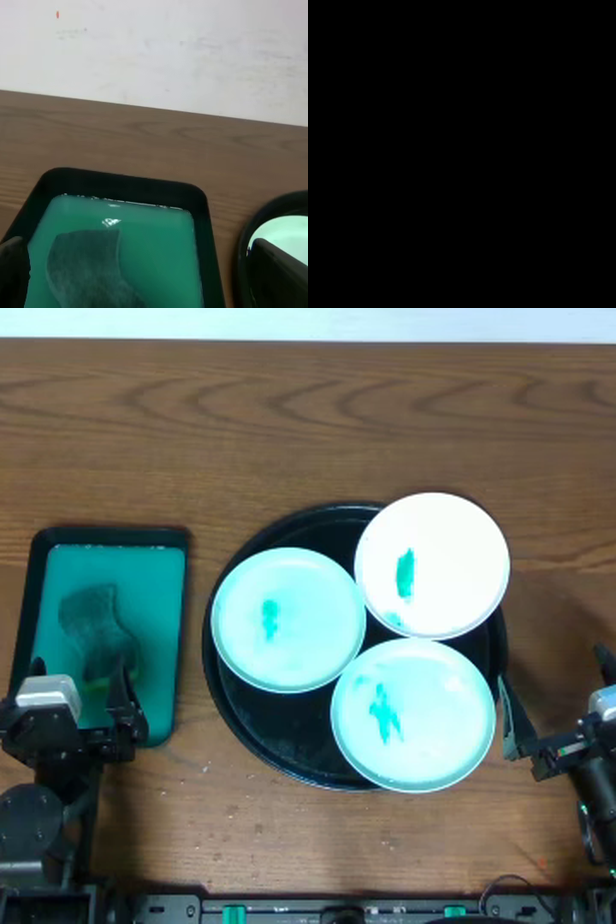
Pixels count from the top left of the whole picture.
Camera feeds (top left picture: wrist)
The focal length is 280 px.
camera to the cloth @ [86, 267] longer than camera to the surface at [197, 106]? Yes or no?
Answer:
no
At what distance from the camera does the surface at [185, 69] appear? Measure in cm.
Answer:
About 54.5 cm.
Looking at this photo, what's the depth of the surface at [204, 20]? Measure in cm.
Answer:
49.8 cm.
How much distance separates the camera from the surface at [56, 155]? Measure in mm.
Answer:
Estimated at 407 mm.
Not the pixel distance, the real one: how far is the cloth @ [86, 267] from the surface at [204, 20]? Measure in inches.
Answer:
Close to 17.7 in.
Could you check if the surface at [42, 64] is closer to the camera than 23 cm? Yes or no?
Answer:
no
